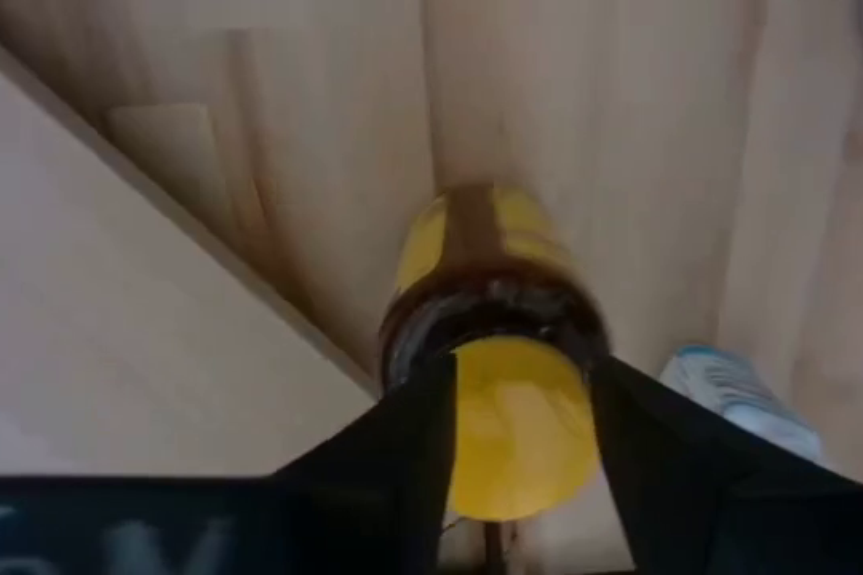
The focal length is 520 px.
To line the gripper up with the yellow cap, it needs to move 0.1 centimetres to the left.
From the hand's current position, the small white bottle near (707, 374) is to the right.
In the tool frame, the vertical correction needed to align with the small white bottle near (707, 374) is 7.0 centimetres down.
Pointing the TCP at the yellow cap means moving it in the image down.
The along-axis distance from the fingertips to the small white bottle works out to 12.9 centimetres.
